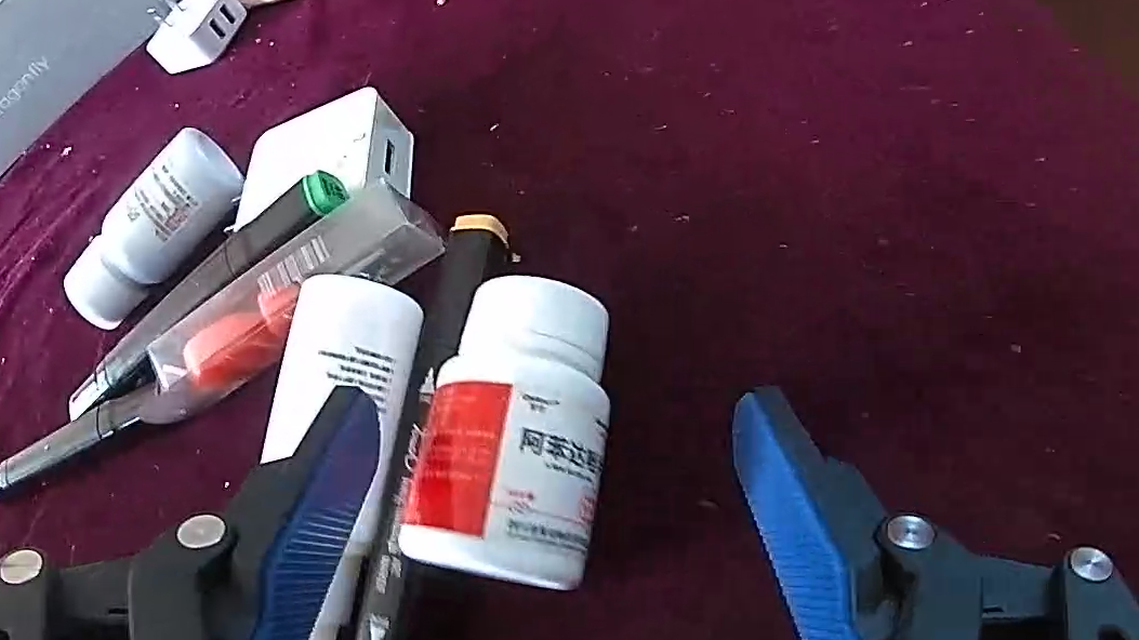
[request] Estimate depth: the green cap.
[reply] 16.1 centimetres.
[request] Is the white bottle seen at (510,461) small enough across to fit a 2 centimetres opening? Write 1 for yes and 0 for no.
[reply] 0
[request] i need the depth for the white bottle seen at (510,461)
[reply] 10.8 centimetres.
[request] Estimate the true distance between the green cap seen at (323,192) and the white bottle seen at (510,461).
[reply] 8.8 centimetres.
